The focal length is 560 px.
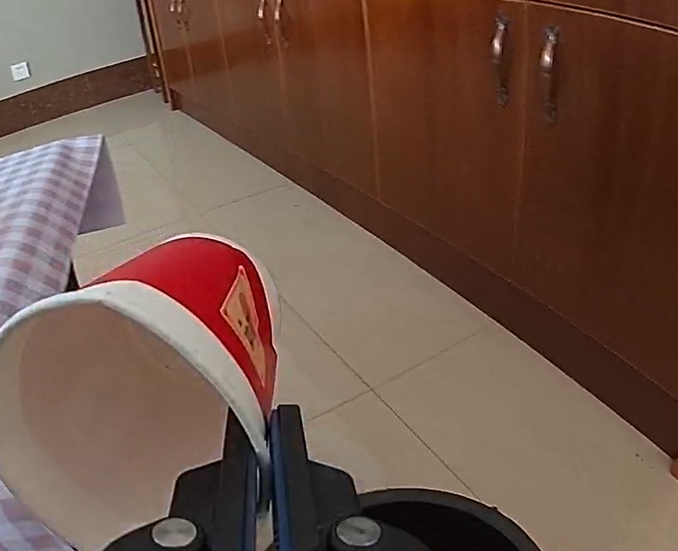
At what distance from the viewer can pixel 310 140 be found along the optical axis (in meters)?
1.34

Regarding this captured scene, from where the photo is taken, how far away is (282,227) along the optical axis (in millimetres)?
1325

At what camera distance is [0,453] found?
0.10 metres

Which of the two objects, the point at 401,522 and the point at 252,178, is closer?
the point at 401,522

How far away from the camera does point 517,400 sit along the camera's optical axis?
827mm

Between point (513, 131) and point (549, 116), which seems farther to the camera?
point (513, 131)

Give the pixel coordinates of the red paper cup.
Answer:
(142, 379)

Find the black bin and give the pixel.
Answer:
(467, 523)

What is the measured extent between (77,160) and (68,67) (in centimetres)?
230.1

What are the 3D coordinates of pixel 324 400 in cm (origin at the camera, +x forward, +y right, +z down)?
(85.4, -2.1, 19.6)

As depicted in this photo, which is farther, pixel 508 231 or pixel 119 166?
pixel 119 166

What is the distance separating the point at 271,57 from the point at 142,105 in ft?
4.48

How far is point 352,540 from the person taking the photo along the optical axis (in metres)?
0.08

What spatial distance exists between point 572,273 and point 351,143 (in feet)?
1.94

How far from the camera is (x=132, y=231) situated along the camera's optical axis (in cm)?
137.7

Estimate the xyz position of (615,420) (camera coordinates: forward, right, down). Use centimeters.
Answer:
(76.9, 43.8, 22.1)

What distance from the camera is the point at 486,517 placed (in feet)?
1.35

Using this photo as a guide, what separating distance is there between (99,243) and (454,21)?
3.367 ft

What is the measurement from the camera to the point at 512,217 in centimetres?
84.0
